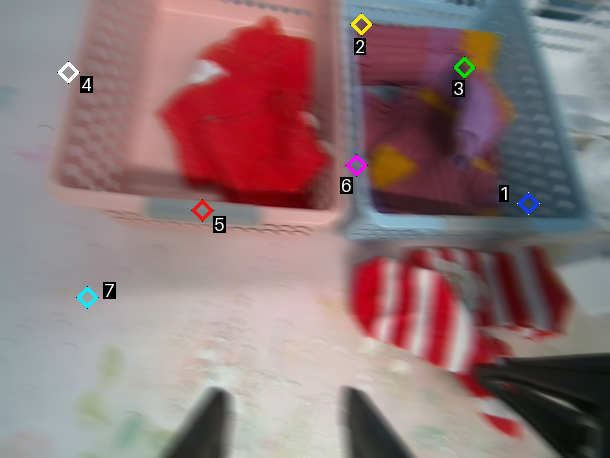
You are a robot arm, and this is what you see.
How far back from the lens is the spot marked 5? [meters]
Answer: 0.177 m.
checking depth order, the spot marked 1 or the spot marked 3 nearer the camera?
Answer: The spot marked 3.
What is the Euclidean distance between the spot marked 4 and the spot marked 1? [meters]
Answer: 0.513 m.
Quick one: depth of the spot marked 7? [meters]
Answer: 0.217 m.
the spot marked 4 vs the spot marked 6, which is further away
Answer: The spot marked 4.
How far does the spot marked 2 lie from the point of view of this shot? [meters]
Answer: 0.309 m.
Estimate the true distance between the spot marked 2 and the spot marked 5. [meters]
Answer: 0.278 m.
